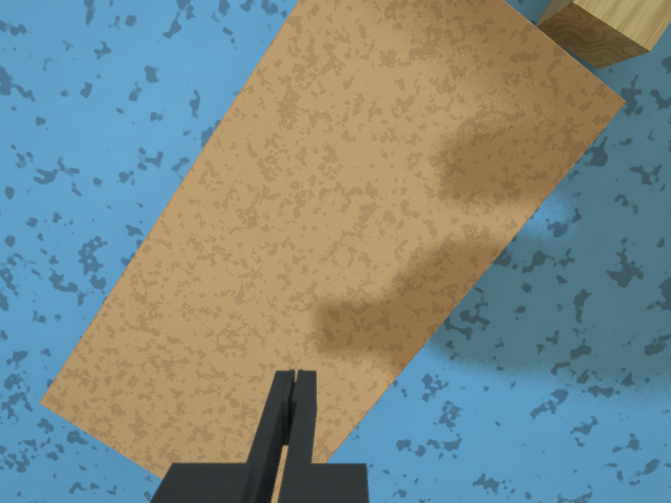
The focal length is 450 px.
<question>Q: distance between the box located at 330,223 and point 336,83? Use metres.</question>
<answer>It's about 0.056 m.</answer>
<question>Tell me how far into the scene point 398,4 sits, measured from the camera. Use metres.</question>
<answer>Approximately 0.169 m.</answer>
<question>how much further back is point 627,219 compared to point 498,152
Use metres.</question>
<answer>The gap is 0.061 m.</answer>
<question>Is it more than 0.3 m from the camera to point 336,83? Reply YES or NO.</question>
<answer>NO</answer>
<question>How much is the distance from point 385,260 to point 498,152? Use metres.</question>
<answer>About 0.063 m, straight-line.</answer>
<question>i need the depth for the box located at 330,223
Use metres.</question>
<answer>Depth: 0.187 m.</answer>
